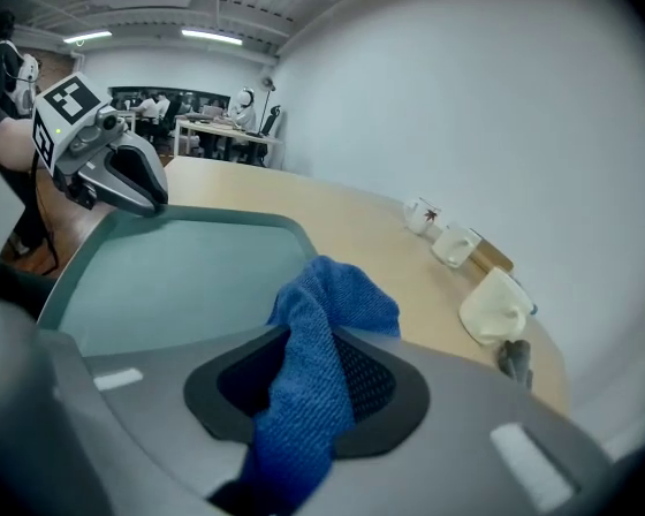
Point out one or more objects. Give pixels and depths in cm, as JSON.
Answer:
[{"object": "cloth", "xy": [317, 338], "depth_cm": 8.9}, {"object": "tray", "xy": [166, 280], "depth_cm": 11.3}]

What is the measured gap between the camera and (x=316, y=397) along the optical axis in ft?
0.236

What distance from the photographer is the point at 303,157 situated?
174.8cm

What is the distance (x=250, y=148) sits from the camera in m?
1.416

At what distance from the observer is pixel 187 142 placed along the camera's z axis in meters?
2.240

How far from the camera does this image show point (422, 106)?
0.668m

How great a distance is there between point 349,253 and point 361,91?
148.5 centimetres

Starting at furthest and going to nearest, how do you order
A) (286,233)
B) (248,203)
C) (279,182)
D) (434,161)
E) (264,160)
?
(264,160) → (434,161) → (279,182) → (248,203) → (286,233)

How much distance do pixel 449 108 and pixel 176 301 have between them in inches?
44.64

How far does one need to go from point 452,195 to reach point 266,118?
3.258 metres

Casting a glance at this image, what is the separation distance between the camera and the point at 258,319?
0.127 m

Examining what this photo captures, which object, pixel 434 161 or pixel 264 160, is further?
pixel 264 160

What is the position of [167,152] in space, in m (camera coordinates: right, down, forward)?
(-2.938, -1.949, 2.212)

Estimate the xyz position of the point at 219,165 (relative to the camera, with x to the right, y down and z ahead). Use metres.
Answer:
(-0.258, -0.229, 0.355)

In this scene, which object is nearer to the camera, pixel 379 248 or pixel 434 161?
pixel 379 248

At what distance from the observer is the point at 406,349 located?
0.227 feet

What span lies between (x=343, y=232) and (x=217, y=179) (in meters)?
0.273

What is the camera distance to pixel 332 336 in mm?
92
